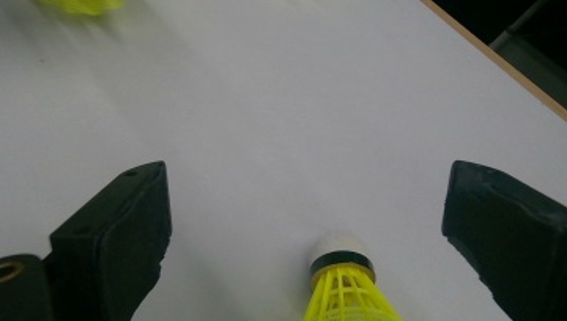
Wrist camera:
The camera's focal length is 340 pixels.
point (153, 137) range from camera (centimetres):
16.5
distant one of point (422, 93), point (426, 235):
point (422, 93)
point (522, 312) observed depth (centimetres):
7.1
which farther point (221, 3) or point (466, 68):
point (466, 68)
point (249, 40) depth estimate (centimetres):
24.0
